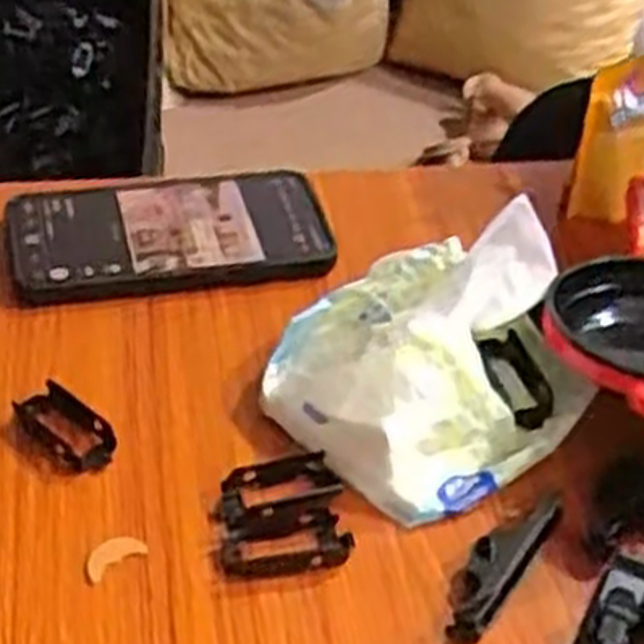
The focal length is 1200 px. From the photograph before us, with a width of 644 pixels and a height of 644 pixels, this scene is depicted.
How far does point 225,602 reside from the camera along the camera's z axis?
17.67 inches

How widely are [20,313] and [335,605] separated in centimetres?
21.8

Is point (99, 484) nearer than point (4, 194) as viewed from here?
Yes

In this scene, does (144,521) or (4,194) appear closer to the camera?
(144,521)

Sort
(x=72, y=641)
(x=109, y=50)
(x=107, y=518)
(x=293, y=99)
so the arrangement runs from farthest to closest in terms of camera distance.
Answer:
(x=293, y=99) > (x=109, y=50) > (x=107, y=518) > (x=72, y=641)

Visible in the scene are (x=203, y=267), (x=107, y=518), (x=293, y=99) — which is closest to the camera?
(x=107, y=518)

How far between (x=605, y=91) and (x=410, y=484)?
0.231 metres

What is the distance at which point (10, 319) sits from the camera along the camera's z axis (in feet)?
1.846

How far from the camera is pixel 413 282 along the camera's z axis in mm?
523

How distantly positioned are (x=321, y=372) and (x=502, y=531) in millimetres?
97

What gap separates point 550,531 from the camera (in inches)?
18.53

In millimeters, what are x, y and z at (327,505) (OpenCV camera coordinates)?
(2, 73, 477)

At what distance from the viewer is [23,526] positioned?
1.521 ft

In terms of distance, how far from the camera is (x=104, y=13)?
162.4 cm

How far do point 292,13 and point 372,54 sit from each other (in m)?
0.197

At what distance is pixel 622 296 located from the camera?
54.5cm

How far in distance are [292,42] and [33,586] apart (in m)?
1.605

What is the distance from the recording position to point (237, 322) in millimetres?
572

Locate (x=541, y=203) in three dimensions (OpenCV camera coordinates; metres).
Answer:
(0.125, -0.068, 0.696)

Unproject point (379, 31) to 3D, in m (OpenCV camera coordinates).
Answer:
(0.094, -0.477, 1.968)

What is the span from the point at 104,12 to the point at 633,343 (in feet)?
4.085

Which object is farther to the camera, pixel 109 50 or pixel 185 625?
pixel 109 50

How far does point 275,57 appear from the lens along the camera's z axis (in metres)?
1.982
